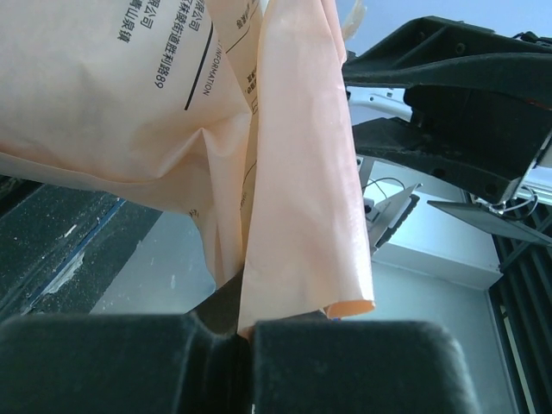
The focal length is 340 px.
> Range to the surface at (110, 232)? Don't use digits.
ten inches
> Is the gap between the camera and the surface at (514, 277) smaller than 60 inches? Answer yes or no.
no
> What's the depth of the surface at (419, 217) in this frame? Don't use digits.
one hundred nineteen inches
> What's the z-distance of the surface at (80, 222) from the camera? Don't use digits.
nine inches
